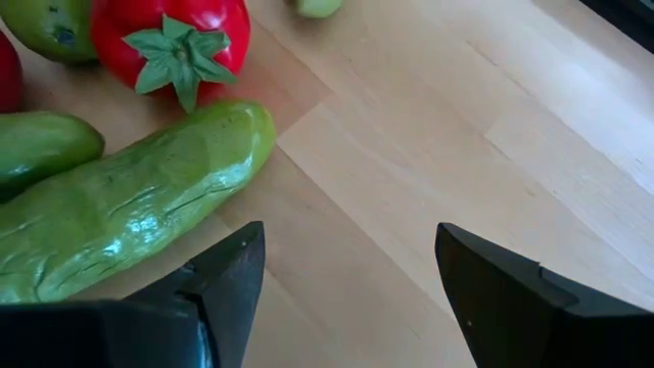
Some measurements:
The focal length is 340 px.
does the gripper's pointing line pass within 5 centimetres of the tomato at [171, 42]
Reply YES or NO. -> NO
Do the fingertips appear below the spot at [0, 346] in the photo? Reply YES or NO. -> NO.
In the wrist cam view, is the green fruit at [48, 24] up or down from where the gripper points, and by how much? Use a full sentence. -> The up/down move of the end effector in its own frame that lines it up with the green fruit at [48, 24] is 7.2 centimetres up.
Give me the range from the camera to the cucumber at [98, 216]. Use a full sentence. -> The camera sees the cucumber at [98, 216] at a depth of 12.5 centimetres.
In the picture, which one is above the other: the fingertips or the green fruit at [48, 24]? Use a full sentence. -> In the picture, the green fruit at [48, 24] is above the fingertips.
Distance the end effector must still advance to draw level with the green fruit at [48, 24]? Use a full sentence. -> Counting only the direction the gripper points, the green fruit at [48, 24] is ahead of the jaw tips by 7.7 centimetres.
